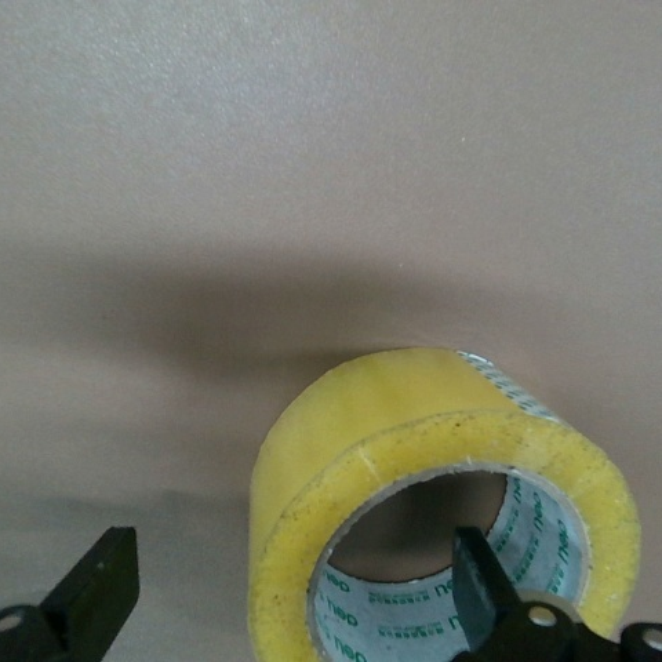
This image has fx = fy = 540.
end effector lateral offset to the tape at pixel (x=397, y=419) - Right 2.6 cm.
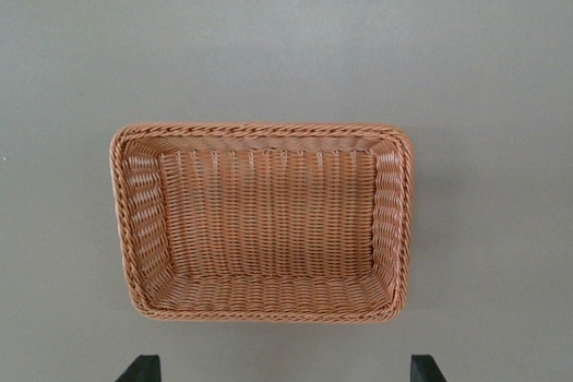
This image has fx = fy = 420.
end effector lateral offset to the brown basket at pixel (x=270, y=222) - Left 4.7 cm.
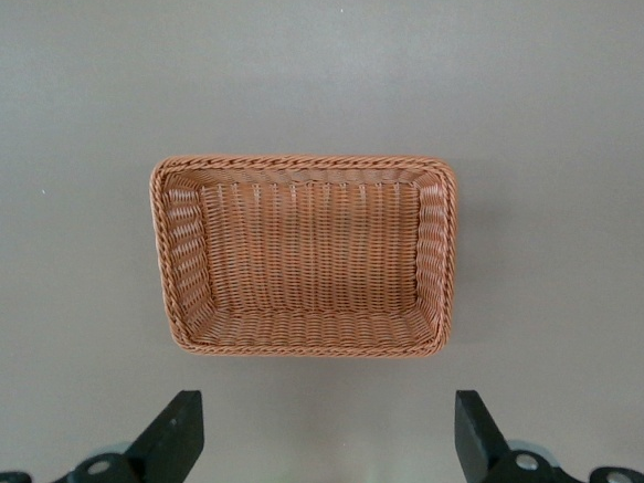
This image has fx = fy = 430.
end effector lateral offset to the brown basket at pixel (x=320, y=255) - Left 3.7 cm.
